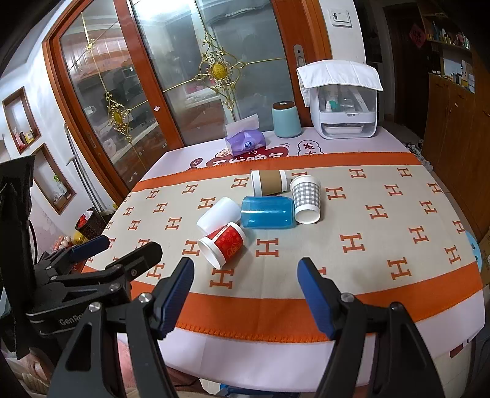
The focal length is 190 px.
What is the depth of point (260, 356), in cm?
22.5
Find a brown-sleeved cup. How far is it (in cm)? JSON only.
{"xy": [269, 183], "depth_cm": 44.0}
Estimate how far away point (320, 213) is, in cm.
35.7
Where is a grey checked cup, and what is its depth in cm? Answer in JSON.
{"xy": [305, 199], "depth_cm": 35.8}
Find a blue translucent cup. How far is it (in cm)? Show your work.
Position in the image: (267, 212)
Edge pixels: (240, 212), (294, 212)
Size in pixels = 294 - 240 = 54 px
Physical size ≈ 10.8 cm
Depth = focal length * physical size / size in pixels = 190 * 10.8 / 54 = 38.0 cm
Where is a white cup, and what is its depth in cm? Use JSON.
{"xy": [218, 214], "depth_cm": 39.8}
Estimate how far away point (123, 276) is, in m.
0.093
